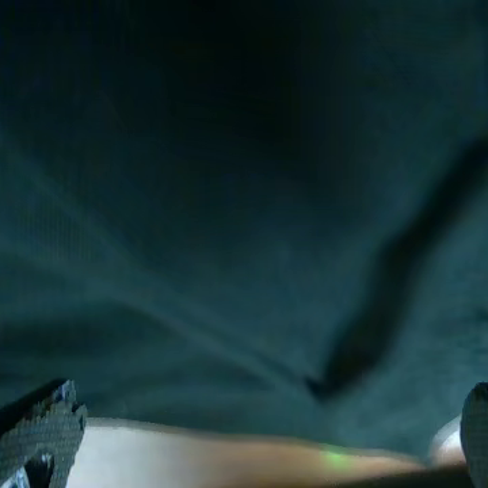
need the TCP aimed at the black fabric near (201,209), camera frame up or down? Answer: up
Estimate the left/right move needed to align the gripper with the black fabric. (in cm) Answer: 1.9 centimeters left
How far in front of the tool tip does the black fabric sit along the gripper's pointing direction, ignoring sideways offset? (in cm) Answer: 3.8 centimeters
